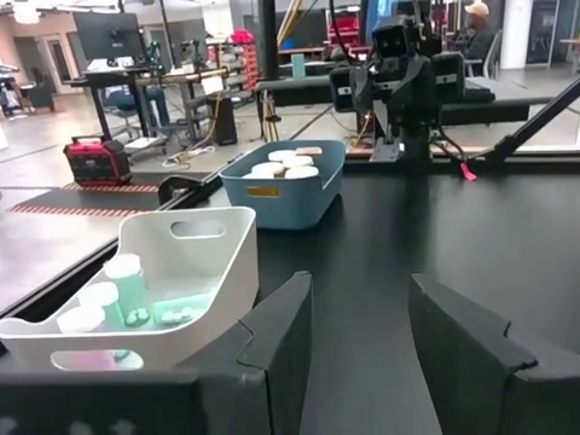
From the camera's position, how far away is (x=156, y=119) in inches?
164.21

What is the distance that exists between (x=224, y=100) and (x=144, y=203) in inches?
65.39

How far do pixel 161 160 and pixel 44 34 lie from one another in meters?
2.656

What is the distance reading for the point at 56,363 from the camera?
0.854ft

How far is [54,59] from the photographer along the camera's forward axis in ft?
16.015

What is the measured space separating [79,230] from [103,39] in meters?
2.124

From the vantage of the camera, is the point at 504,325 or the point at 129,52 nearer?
the point at 504,325

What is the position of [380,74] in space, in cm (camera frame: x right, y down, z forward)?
(11.9, -18.8, 50.5)

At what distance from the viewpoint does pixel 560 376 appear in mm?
49

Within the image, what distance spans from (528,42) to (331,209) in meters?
4.849

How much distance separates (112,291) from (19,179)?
3979 millimetres

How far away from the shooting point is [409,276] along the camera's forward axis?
0.389 m

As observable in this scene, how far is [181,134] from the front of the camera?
13.719ft

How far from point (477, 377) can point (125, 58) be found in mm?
4353

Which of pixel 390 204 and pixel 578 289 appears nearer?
pixel 578 289

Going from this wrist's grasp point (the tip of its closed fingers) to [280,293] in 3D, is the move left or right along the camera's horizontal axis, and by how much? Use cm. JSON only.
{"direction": "left", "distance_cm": 2.3}

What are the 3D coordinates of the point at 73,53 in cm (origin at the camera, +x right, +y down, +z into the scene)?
(-253.1, -192.3, 483.2)

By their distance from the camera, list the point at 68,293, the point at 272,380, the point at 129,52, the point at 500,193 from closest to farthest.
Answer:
the point at 272,380 < the point at 68,293 < the point at 500,193 < the point at 129,52

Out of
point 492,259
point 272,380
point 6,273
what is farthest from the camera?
point 6,273

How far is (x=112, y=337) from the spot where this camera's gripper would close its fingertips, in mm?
200

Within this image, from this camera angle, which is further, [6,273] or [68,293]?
[6,273]

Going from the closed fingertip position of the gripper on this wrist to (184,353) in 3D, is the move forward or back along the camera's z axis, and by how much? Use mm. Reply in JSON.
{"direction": "forward", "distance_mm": 151}

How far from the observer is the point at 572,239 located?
402 millimetres

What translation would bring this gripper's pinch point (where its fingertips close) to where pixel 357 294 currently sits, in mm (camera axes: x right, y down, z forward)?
(46, 55, 270)

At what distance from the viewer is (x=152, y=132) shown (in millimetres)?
4118

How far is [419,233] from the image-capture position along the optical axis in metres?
0.460

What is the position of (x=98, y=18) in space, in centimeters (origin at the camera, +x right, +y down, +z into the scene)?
(-171.1, -178.8, 368.2)
